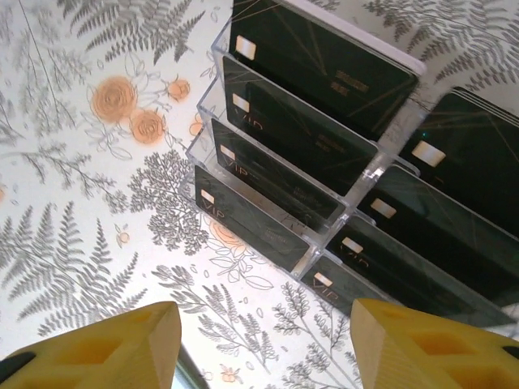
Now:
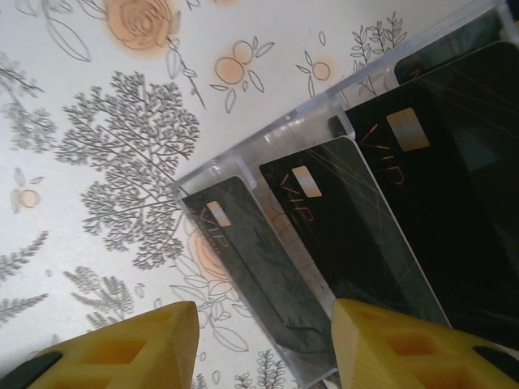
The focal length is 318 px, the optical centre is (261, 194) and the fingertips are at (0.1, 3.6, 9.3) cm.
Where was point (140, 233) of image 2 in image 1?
[183, 234]
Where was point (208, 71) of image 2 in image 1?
[187, 134]
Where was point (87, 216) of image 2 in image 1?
[154, 235]
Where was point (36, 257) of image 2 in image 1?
[136, 268]
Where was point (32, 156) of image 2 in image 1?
[120, 215]
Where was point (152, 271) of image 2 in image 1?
[196, 255]
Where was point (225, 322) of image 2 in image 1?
[251, 272]
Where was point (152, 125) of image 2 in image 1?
[169, 174]
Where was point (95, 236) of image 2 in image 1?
[160, 245]
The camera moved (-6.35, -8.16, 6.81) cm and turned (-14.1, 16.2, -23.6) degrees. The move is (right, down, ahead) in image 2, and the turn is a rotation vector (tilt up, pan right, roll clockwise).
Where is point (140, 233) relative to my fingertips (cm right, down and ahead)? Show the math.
Match in image 1: (183, 234)
Lens distortion: small
With the camera's turn undone = (183, 234) rotated by (14.1, -16.2, 23.6) degrees = (84, 97)
Shift in y = 97 - 233 = -136 px
Pixels from centre = 97 - 194 = -97 px
Depth = (focal length * move down - pixels from centre * move ahead) / shift = (318 * (-8.16) - (-97) * 6.81) / (-136) = (-2594.88 - (-660.57)) / (-136) = -1934.31 / (-136) = 14.2 cm
Right of the camera = (x - centre x) * depth / focal length = (140 - 261) * 14.2 / 318 = -5.4 cm
Down from the camera = (y - centre y) * depth / focal length = (233 - 194) * 14.2 / 318 = 1.7 cm
Offset = (right, down, depth) - fingertips = (-5.4, 1.7, 14.2) - (0.1, 3.6, 9.3) = (-5.5, -1.9, 4.9) cm
Between the fingers? no
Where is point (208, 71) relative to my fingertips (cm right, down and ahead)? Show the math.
Match in image 1: (187, 134)
Lens distortion: small
With the camera's turn undone = (187, 134) rotated by (14.1, -16.2, 23.6) degrees = (129, -15)
Shift in y = -15 - 71 = -86 px
Pixels from centre = -15 - 194 = -209 px
Depth = (focal length * move down - pixels from centre * move ahead) / shift = (318 * (-8.16) - (-209) * 6.81) / (-86) = (-2594.88 - (-1423.29)) / (-86) = -1171.59 / (-86) = 13.6 cm
Right of the camera = (x - centre x) * depth / focal length = (208 - 261) * 13.6 / 318 = -2.3 cm
Down from the camera = (y - centre y) * depth / focal length = (71 - 194) * 13.6 / 318 = -5.3 cm
Offset = (right, down, depth) - fingertips = (-2.3, -5.3, 13.6) - (0.1, 3.6, 9.3) = (-2.4, -8.9, 4.3) cm
Between the fingers? no
